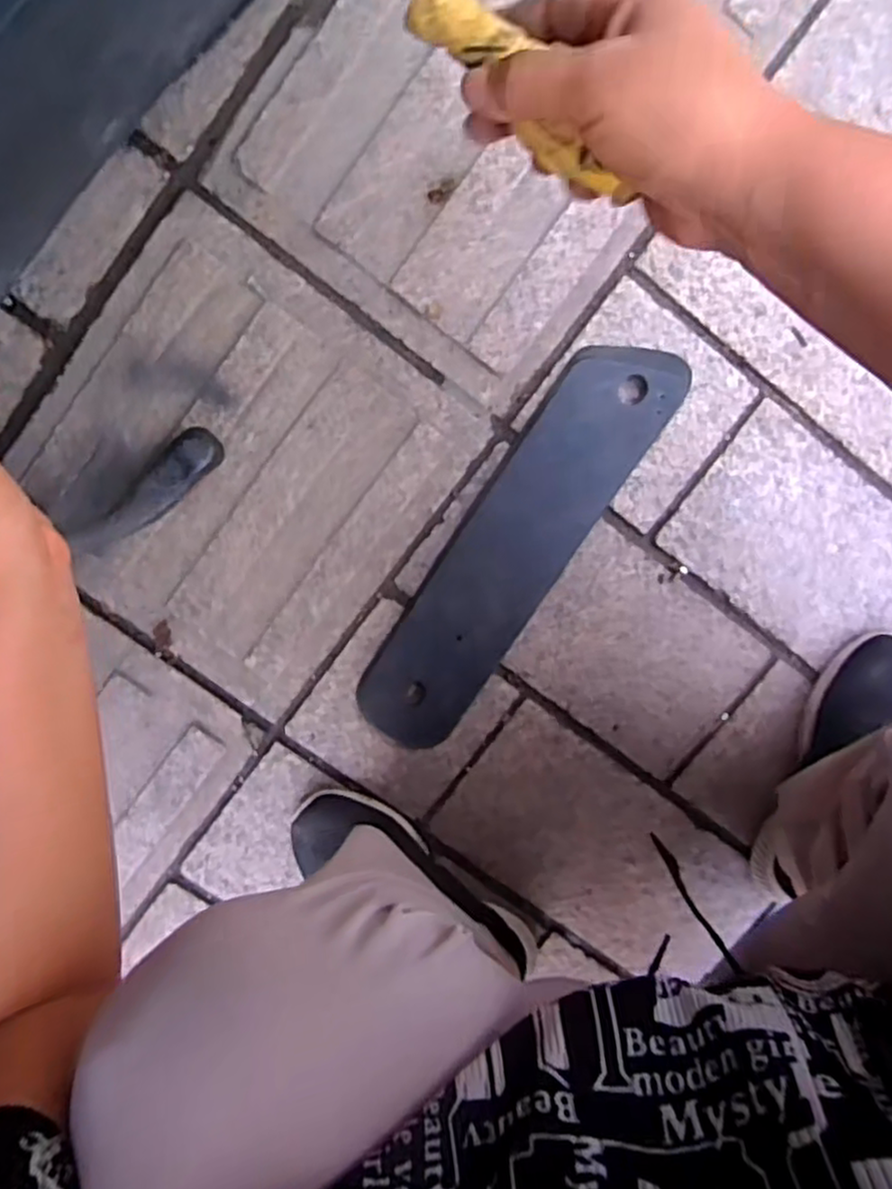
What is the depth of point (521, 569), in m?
0.551
